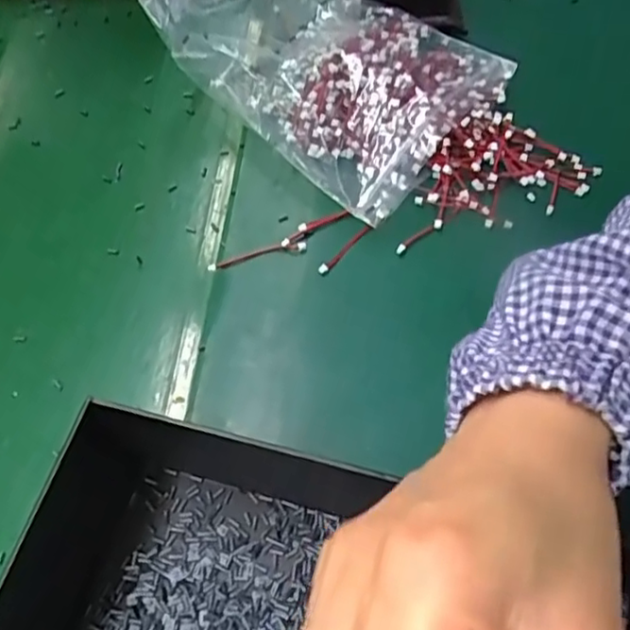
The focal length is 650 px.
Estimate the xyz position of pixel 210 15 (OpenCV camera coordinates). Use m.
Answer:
(-0.068, -0.194, 0.416)

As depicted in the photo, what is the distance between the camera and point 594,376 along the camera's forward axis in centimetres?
19.2

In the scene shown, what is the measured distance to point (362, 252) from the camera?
37.0 centimetres

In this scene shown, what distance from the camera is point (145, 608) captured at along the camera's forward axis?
28.4 cm

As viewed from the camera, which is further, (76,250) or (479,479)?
(76,250)

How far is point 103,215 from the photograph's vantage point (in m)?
0.40

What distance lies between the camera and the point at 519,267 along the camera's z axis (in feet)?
0.84

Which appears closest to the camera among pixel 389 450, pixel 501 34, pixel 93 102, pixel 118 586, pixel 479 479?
pixel 479 479

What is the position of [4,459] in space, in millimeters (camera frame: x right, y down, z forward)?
(-158, 73, 336)

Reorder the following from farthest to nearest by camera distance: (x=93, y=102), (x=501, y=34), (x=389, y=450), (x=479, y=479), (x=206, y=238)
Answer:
(x=501, y=34), (x=93, y=102), (x=206, y=238), (x=389, y=450), (x=479, y=479)

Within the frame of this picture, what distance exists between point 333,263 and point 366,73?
0.397ft

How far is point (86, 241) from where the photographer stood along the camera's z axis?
1.297ft

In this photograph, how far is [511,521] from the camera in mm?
150

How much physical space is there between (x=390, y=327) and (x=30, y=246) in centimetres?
22.1

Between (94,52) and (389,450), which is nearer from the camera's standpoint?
(389,450)

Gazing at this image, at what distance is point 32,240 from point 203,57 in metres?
0.15

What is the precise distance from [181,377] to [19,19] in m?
0.34

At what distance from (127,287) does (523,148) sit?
0.25m

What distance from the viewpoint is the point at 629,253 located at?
224 mm

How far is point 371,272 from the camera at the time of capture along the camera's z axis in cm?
37.1

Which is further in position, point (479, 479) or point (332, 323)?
point (332, 323)

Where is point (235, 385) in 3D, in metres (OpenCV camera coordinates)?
(-0.041, 0.037, 0.340)

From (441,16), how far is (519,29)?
126 mm
